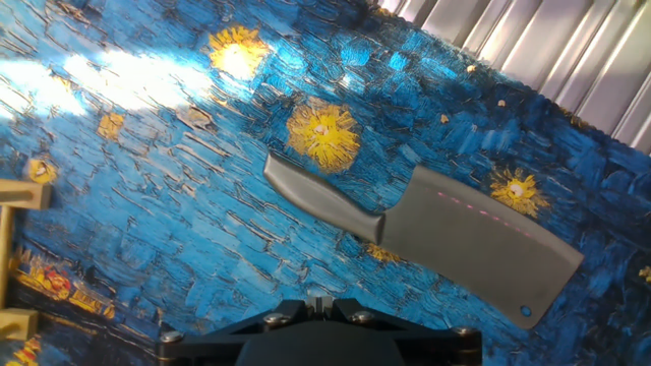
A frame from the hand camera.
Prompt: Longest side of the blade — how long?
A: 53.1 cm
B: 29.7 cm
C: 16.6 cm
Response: C

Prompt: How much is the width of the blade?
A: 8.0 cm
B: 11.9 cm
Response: A

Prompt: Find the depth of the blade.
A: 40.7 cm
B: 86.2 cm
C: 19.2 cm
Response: A

